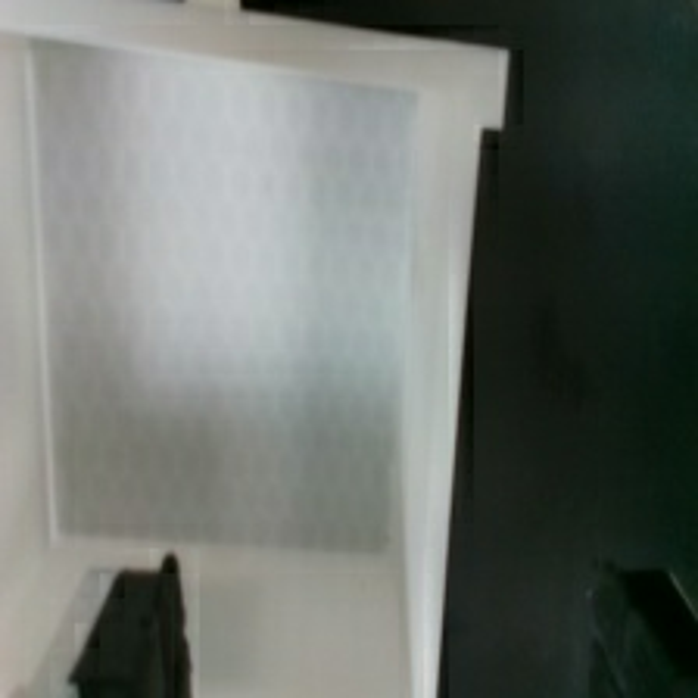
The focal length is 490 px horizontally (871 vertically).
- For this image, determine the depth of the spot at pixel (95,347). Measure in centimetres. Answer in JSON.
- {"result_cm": 13.3}
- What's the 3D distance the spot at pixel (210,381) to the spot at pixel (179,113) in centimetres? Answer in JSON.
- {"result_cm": 4.1}
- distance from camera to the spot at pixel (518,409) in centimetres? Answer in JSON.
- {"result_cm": 14.4}
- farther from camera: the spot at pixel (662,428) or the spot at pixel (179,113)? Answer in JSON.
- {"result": "spot at pixel (662,428)"}
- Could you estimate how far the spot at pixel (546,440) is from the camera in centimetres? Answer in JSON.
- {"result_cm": 14.6}
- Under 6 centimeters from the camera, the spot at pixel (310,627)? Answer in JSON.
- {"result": false}
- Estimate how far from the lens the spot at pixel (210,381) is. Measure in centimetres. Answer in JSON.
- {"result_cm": 13.6}
